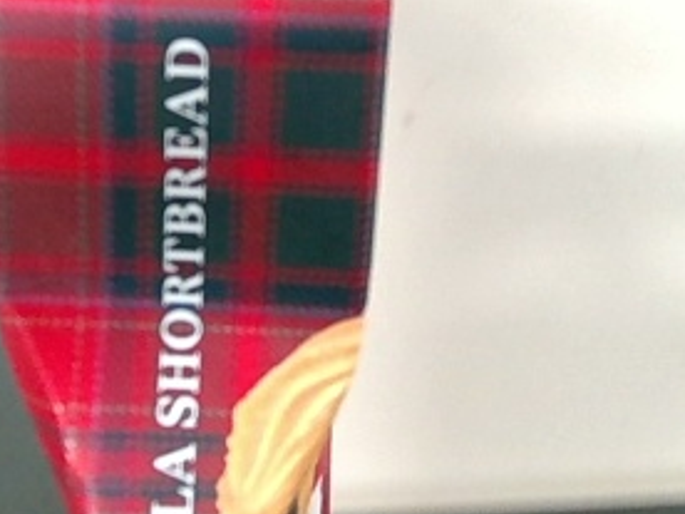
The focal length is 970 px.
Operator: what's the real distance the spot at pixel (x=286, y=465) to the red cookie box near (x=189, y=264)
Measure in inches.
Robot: 0.9 inches
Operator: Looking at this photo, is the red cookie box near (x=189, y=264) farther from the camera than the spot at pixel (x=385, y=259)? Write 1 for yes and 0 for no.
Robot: 0
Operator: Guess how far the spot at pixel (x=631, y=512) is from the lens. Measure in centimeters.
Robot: 36.5 centimeters
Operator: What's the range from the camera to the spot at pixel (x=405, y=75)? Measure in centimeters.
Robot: 31.7 centimeters
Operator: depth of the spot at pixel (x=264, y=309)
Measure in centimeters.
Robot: 9.4 centimeters
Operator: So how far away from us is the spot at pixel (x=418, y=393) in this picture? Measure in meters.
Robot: 0.344 meters
